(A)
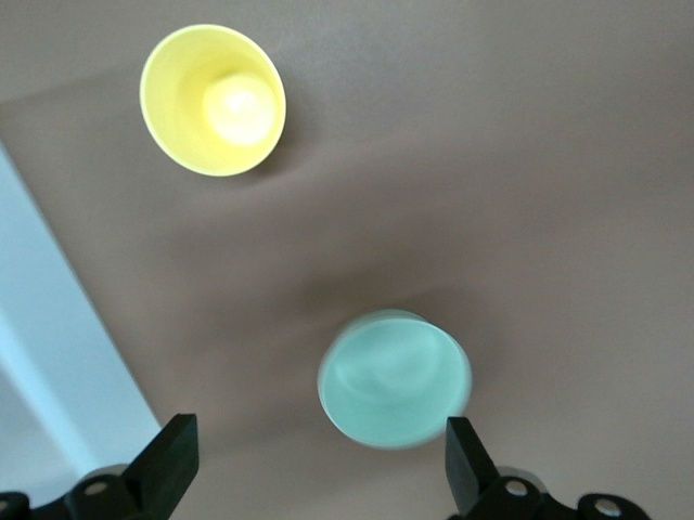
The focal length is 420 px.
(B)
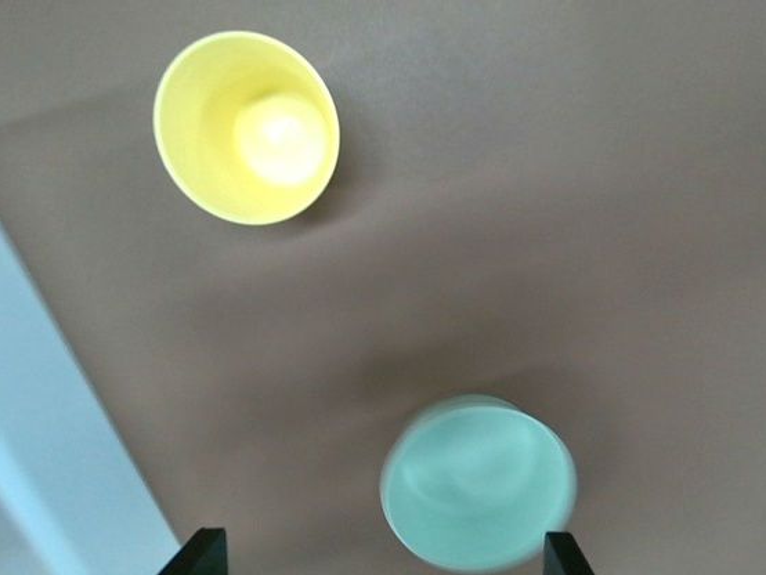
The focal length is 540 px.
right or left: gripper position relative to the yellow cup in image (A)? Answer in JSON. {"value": "right"}
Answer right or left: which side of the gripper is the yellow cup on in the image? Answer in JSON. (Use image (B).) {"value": "left"}
